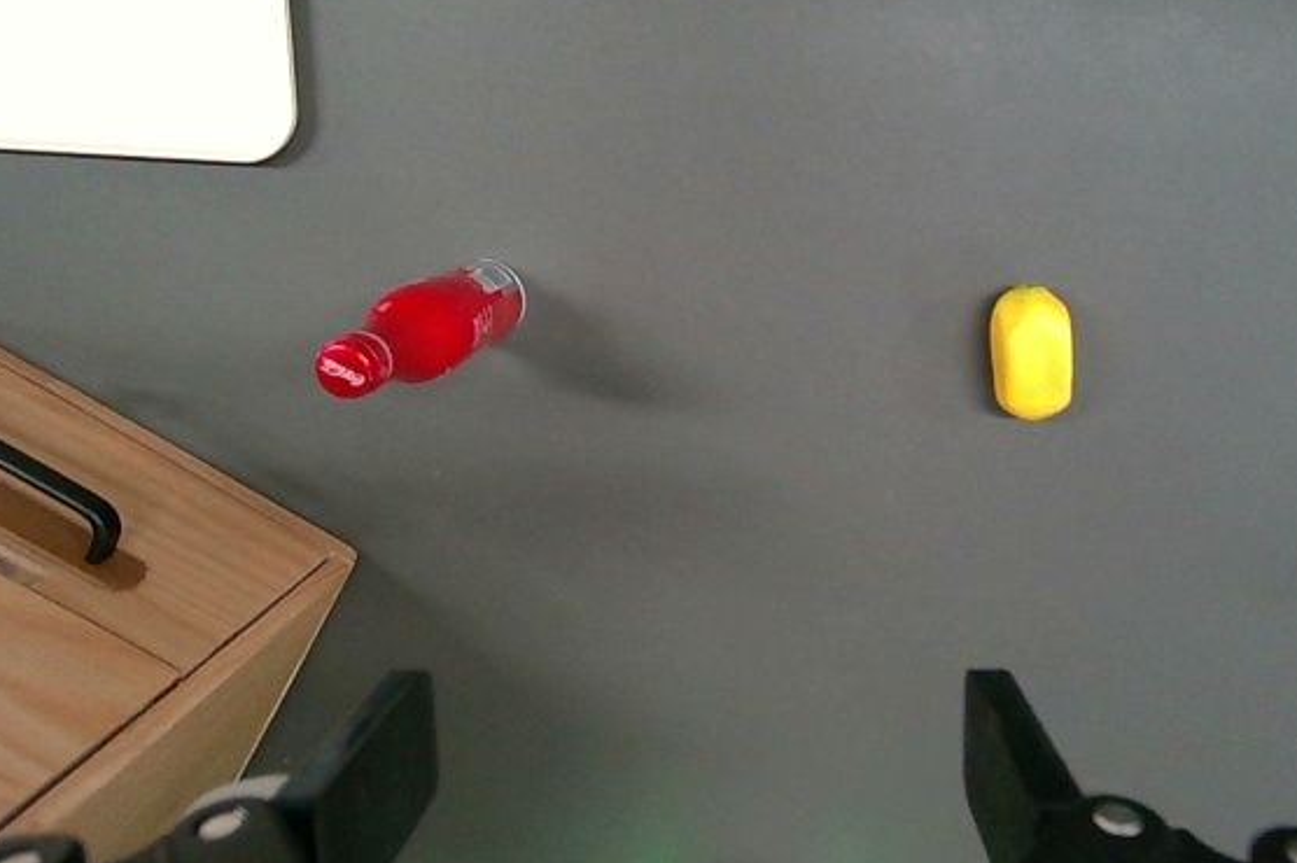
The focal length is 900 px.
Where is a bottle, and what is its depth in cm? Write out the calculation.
Position in the image: (437, 320)
Edges: (399, 290), (441, 374)
Size in pixels = √((441 - 399)² + (374 - 290)²) = 94 px
Physical size ≈ 4.8 cm
Depth = focal length × physical size / size in pixels = 900 × 4.8 / 94 = 46.0 cm
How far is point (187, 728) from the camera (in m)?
0.46
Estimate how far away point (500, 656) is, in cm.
64.4
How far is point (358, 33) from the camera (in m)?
0.54
